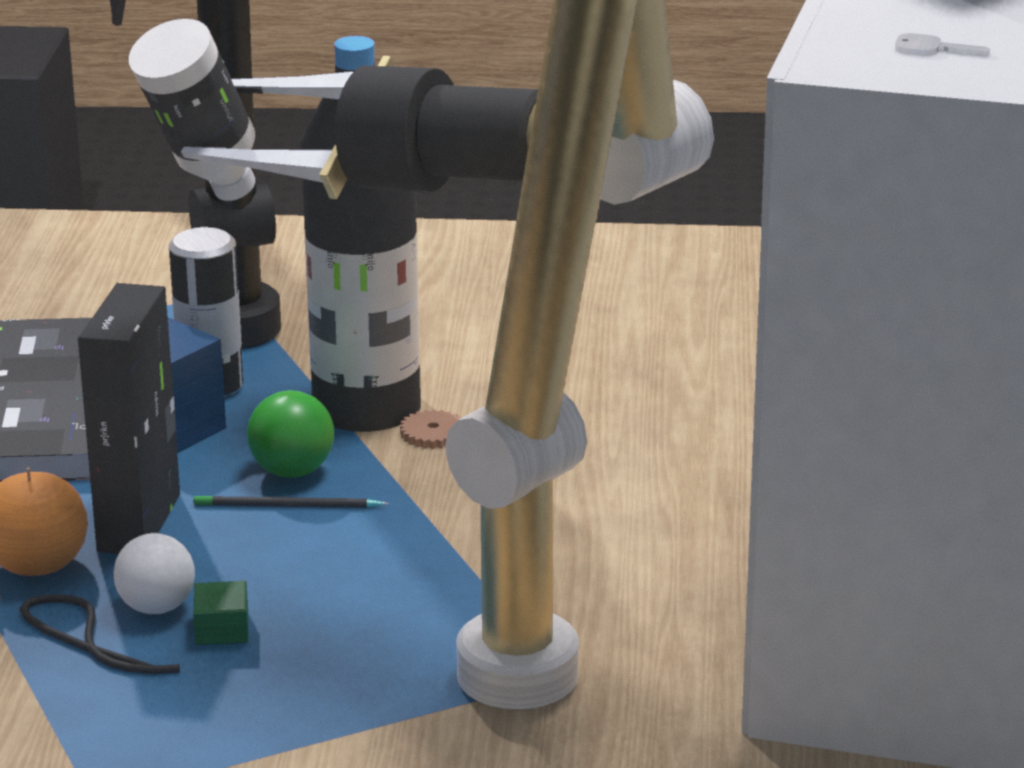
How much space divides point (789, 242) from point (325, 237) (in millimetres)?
567

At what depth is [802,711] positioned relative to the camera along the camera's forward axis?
181.1cm

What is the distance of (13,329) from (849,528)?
2.836ft

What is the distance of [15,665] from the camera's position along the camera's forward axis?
191.3cm

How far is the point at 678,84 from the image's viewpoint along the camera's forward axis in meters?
1.777

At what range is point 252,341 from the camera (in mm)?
2330

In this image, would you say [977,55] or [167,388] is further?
[167,388]

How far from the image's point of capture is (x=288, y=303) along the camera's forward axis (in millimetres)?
2412

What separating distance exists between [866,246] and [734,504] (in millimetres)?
486

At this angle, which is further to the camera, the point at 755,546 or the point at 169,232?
the point at 169,232

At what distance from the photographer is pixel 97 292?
2433 mm

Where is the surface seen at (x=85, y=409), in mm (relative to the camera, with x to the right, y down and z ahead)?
(-305, 18, 1988)

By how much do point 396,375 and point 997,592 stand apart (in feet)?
2.034

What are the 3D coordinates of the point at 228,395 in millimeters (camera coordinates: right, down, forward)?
(-230, 9, 2252)

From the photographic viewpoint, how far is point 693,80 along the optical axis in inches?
183.27

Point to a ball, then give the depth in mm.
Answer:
(290, 434), 2100 mm

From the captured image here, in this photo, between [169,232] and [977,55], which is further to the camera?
[169,232]

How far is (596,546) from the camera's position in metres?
2.048

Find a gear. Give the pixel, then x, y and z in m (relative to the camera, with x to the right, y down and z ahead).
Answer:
[428, 428], at (-0.066, 0.035, 2.195)
